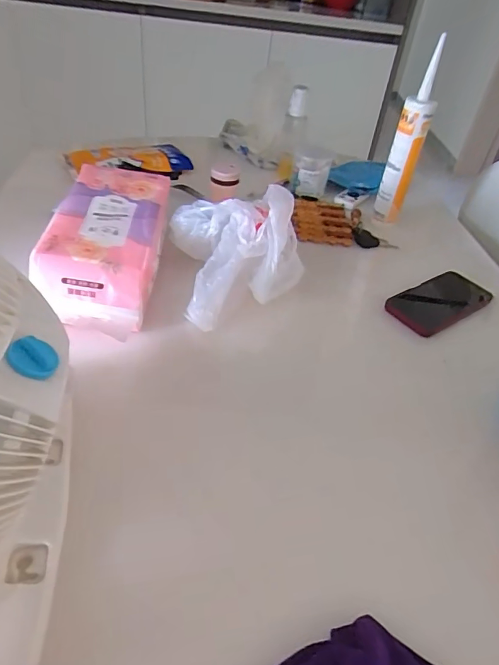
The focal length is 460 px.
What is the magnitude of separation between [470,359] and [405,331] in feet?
0.29

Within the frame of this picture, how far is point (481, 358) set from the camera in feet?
1.90

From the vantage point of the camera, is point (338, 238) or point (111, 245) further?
point (338, 238)

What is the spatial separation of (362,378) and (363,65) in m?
1.26

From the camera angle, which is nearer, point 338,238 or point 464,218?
point 338,238

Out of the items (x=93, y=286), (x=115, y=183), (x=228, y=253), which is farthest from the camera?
(x=115, y=183)

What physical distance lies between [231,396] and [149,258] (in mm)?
210

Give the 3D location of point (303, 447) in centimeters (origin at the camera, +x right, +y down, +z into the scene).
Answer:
(7.2, 15.3, 60.8)

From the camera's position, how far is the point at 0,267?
28.2cm

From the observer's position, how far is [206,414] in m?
0.60

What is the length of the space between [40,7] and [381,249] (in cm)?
140.5

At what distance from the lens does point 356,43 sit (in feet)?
4.63

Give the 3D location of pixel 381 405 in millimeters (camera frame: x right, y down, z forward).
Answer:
(173, 96, 602)

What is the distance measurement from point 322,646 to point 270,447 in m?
0.30

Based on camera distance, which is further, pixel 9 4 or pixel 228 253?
pixel 9 4

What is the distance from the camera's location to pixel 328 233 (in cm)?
80.3

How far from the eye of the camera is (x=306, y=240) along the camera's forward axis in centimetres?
78.5

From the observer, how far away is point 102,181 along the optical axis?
25.48 inches

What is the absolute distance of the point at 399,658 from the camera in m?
0.32

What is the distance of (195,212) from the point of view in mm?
615

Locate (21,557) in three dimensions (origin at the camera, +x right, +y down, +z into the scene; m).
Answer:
(-0.175, 0.173, 0.350)

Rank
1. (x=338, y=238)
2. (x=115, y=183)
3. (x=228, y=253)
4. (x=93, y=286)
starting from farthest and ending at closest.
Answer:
(x=338, y=238) → (x=115, y=183) → (x=228, y=253) → (x=93, y=286)

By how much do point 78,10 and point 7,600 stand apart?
1701mm
